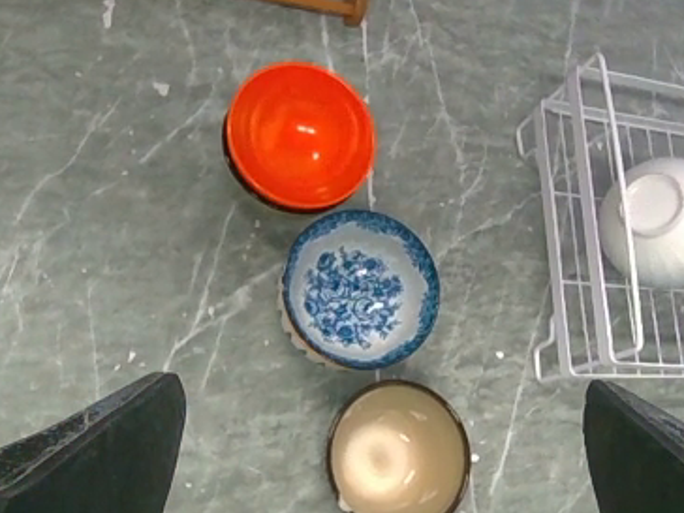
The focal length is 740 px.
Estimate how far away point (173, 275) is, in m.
0.563
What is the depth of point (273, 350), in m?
0.577
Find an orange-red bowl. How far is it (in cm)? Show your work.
Location: (299, 124)
Endpoints: (239, 92), (361, 183)
Apparent size = √((361 - 239)² + (183 - 92)²) = 152 px
Actual size ≈ 11.2 cm
Distance from the camera = focal length · actual size / apparent size = 740 · 11.2 / 152 = 54.5 cm
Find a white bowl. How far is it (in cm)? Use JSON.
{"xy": [683, 220], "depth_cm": 60.0}
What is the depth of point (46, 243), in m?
0.534
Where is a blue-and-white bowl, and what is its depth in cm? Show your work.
Location: (361, 277)
Endpoints: (360, 211), (360, 367)
Apparent size = 367 - 211 = 156 px
Actual size ≈ 11.7 cm
Distance from the camera = focal length · actual size / apparent size = 740 · 11.7 / 156 = 55.5 cm
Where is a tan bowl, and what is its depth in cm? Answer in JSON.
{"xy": [399, 455], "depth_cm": 57.9}
